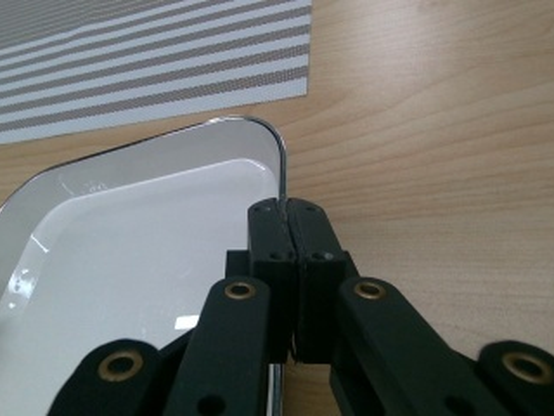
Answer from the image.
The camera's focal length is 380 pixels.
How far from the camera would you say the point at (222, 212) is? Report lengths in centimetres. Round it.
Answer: 18
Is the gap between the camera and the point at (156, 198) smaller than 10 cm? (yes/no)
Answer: No
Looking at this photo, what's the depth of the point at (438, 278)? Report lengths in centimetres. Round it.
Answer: 14
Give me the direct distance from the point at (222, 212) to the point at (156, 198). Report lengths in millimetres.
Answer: 40
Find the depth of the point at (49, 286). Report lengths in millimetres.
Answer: 180
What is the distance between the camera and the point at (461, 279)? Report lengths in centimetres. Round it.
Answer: 14
